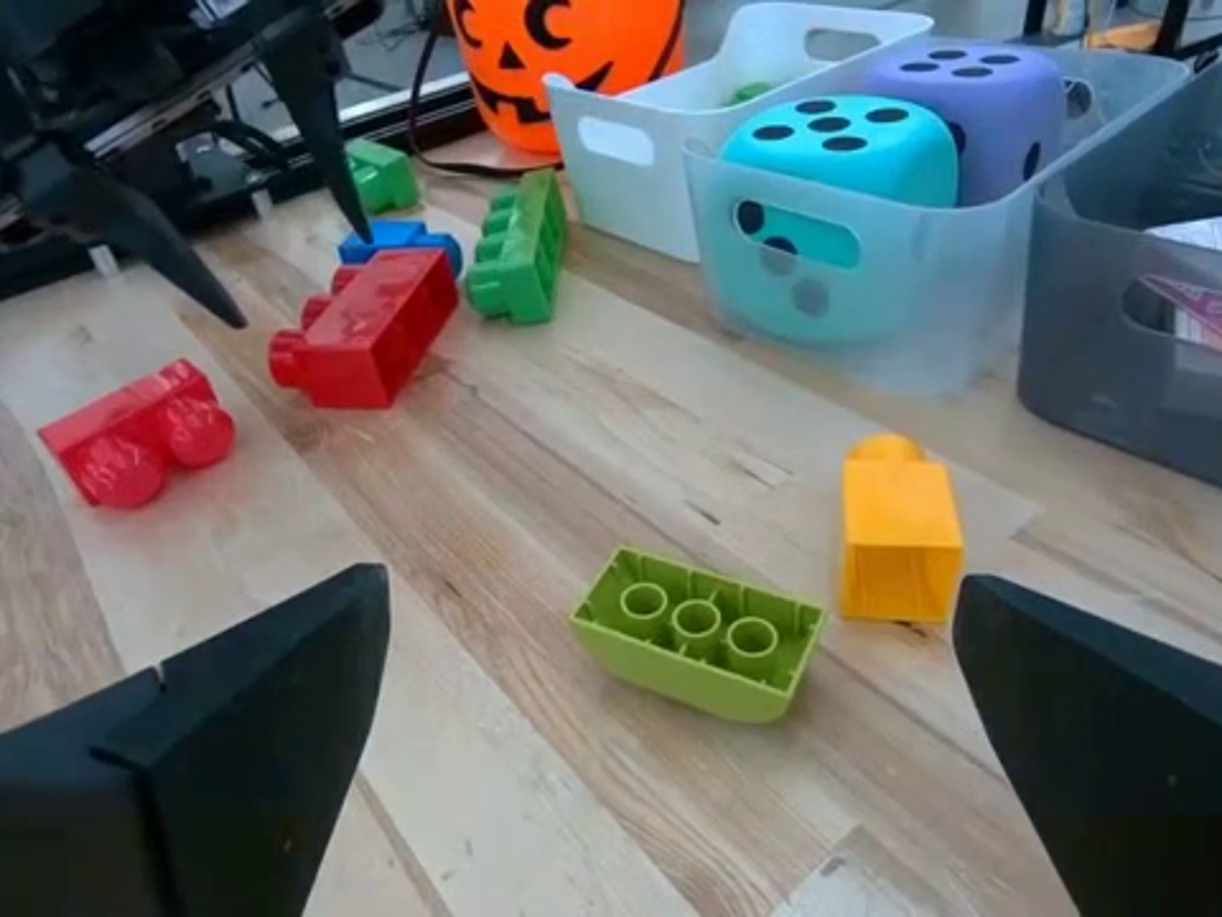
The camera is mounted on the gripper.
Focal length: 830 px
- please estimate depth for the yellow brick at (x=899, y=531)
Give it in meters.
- Somewhere near 0.23 m.
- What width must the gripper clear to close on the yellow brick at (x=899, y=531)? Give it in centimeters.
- I'd say 3 cm.
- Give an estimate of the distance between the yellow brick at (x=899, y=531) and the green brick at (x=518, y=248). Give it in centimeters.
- roughly 25 cm
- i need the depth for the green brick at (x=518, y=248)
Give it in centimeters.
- The depth is 41 cm.
